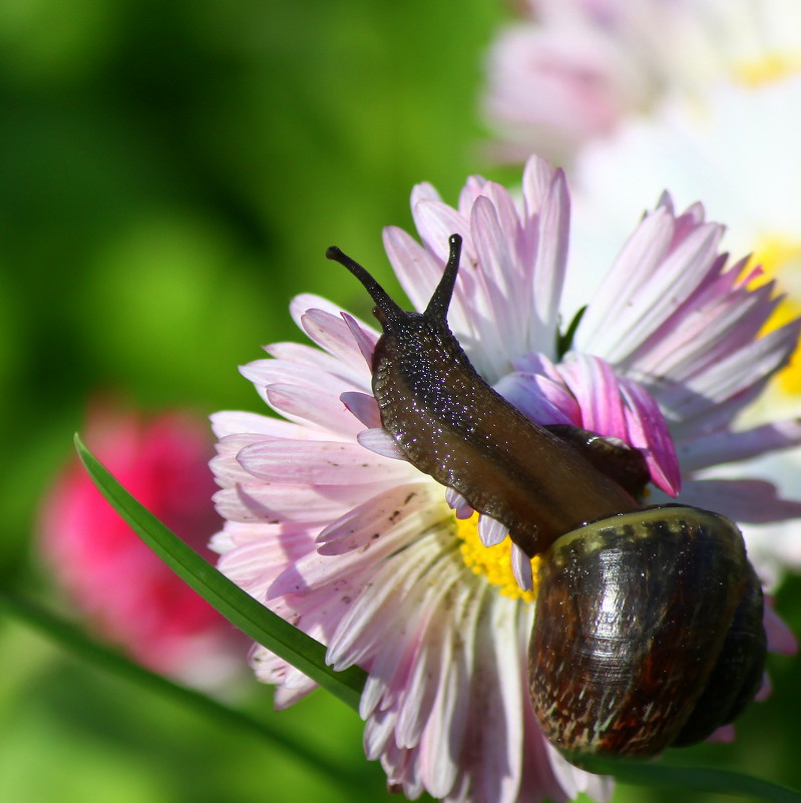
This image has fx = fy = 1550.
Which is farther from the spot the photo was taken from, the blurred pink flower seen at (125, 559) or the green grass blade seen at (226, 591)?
The blurred pink flower, I'd say.
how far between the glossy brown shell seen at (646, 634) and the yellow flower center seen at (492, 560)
It comes to 1.5 centimetres.
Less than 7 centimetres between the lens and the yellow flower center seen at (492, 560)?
nope
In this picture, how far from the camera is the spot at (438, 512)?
Close to 11.5 centimetres.
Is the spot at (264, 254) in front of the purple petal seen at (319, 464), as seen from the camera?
nope
